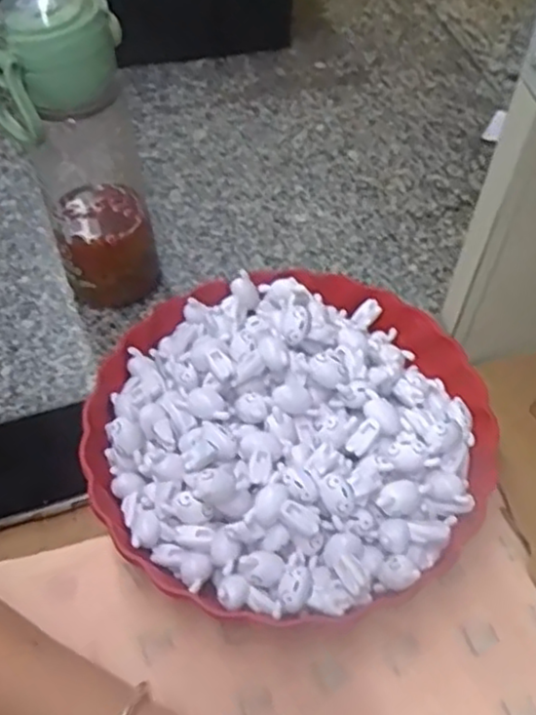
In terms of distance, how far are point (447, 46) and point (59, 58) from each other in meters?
0.520

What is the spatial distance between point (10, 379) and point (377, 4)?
0.616 metres

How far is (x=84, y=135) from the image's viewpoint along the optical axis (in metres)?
0.672

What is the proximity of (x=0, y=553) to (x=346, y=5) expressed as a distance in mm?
707

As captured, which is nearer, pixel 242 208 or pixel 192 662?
pixel 192 662

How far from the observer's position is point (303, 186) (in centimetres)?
63.4

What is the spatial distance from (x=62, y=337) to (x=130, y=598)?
219 mm

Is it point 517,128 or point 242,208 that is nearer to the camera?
point 517,128

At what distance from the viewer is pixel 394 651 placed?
1.226ft

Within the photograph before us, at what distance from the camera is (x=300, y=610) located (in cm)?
34.4

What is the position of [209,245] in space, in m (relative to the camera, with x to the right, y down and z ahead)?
(-0.050, -0.093, 0.591)

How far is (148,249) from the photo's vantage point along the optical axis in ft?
1.701

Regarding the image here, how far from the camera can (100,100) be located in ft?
1.407

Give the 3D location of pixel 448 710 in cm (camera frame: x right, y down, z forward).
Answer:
(9.8, 19.0, 35.6)

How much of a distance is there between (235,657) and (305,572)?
0.241 ft

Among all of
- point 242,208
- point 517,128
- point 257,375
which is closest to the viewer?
point 517,128

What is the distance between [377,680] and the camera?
36.4 centimetres

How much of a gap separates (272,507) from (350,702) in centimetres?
11.7

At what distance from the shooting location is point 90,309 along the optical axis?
54.0cm

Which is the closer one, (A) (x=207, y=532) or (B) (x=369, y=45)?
(A) (x=207, y=532)

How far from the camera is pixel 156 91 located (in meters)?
0.725

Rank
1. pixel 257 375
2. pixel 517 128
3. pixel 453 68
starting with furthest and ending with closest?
pixel 453 68 → pixel 257 375 → pixel 517 128

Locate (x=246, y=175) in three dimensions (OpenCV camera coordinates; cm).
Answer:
(-2.0, -16.4, 64.7)
